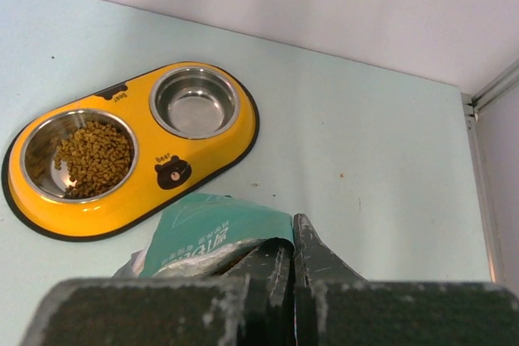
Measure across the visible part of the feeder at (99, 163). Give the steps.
Actual size ≈ 36.8 cm
Endpoints: (11, 208), (247, 90)
Size in the image = √((247 − 11)² + (208 − 90)²) = 264 px
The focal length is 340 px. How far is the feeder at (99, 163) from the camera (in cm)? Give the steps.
Depth = focal length × actual size / size in the image = 340 × 36.8 / 264 = 47.4 cm
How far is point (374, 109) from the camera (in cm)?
66.3
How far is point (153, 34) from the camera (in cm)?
60.2
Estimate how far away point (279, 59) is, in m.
0.650
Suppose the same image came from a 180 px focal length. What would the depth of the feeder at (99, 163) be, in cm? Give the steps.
Depth = focal length × actual size / size in the image = 180 × 36.8 / 264 = 25.1 cm
